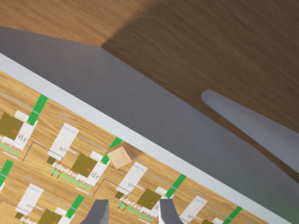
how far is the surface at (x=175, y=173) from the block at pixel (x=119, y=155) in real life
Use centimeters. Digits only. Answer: 14.3
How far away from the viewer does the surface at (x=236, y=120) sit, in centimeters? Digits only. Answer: 80.7
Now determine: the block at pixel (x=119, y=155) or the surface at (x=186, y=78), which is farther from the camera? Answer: surface at (x=186, y=78)
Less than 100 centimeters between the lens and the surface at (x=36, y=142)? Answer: Yes.
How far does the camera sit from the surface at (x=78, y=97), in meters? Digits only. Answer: 0.270
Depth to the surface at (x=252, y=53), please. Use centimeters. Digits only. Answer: 122.0
